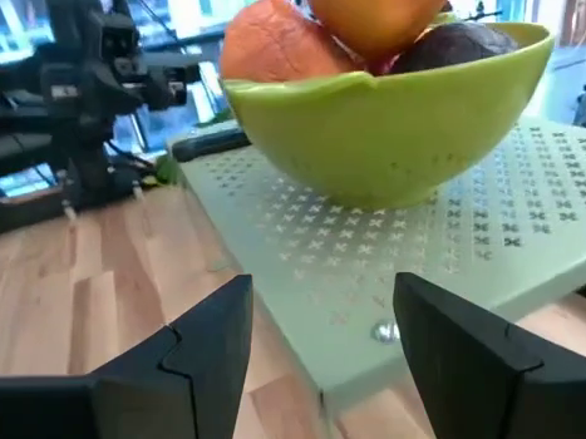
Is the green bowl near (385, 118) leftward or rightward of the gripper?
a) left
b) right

b

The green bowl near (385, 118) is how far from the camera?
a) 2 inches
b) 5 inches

b

